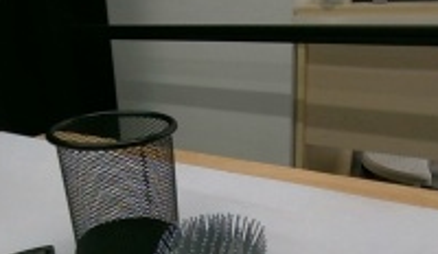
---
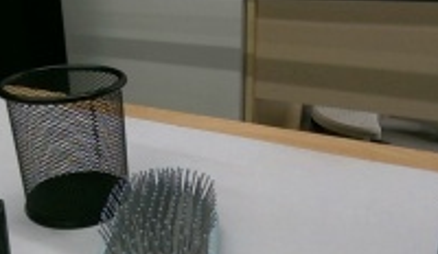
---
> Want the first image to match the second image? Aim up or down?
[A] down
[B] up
A
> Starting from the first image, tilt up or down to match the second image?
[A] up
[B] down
B
